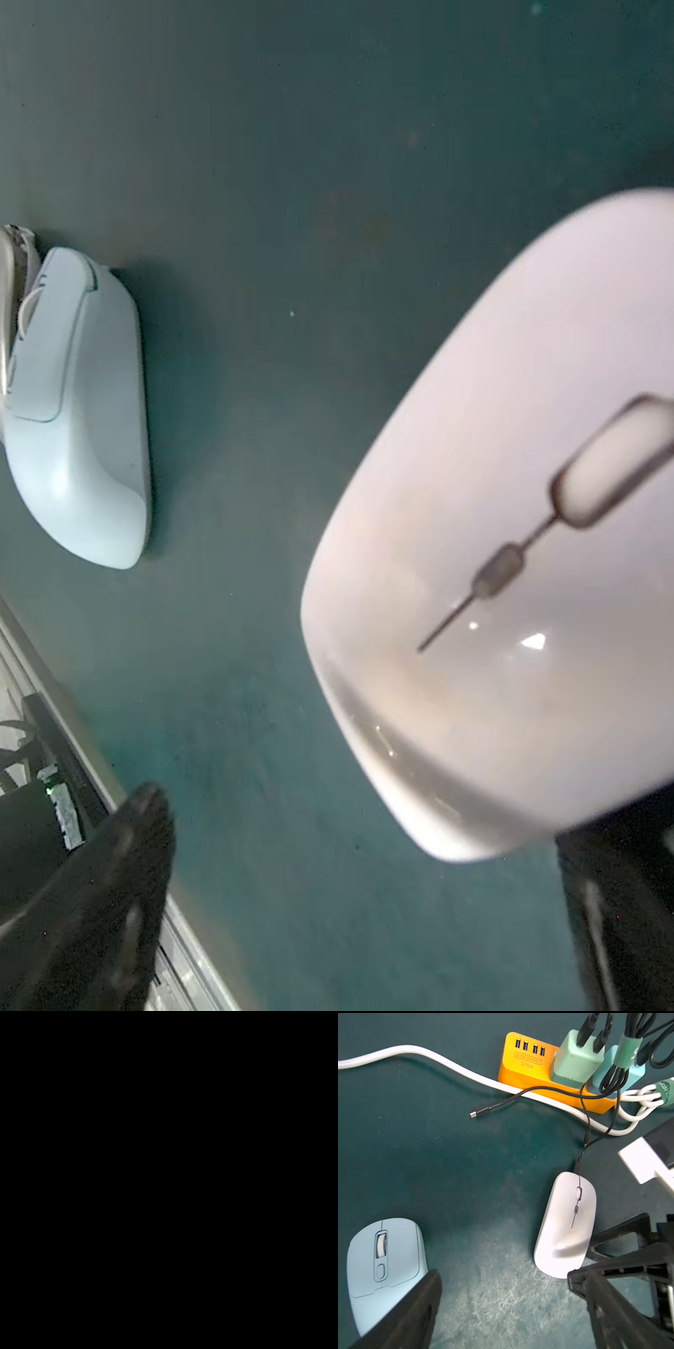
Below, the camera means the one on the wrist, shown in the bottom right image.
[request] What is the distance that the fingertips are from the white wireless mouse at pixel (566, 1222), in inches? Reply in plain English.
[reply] Right now, the white wireless mouse at pixel (566, 1222) is 4.8 inches from the gripper tips.
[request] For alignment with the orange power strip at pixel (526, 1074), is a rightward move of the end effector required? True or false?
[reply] True.
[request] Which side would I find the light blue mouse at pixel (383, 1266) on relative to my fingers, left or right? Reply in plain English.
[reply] Relative to the gripper, the light blue mouse at pixel (383, 1266) is on the left.
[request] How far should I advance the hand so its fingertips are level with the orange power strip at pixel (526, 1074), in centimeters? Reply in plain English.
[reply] The forward distance from the fingertips along the gripper's axis to the orange power strip at pixel (526, 1074) is 17.9 centimeters.
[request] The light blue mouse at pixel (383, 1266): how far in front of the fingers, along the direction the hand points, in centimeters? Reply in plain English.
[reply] Along the tool axis, the light blue mouse at pixel (383, 1266) sits beyond the tool tip by 4.4 centimeters.
